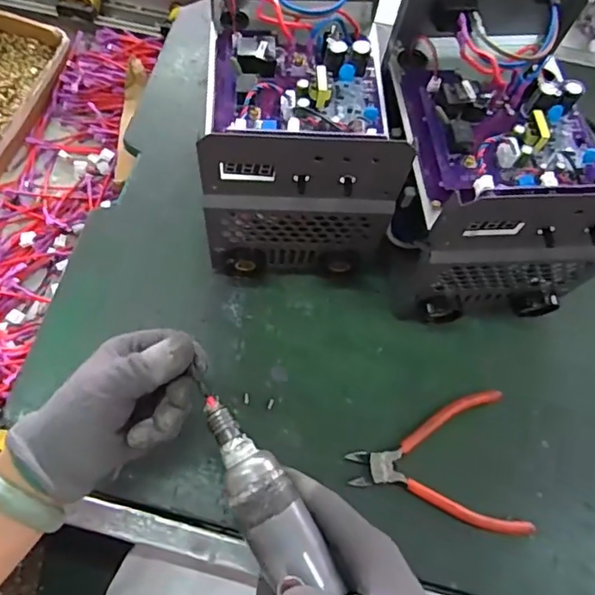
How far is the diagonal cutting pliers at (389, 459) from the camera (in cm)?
45.1
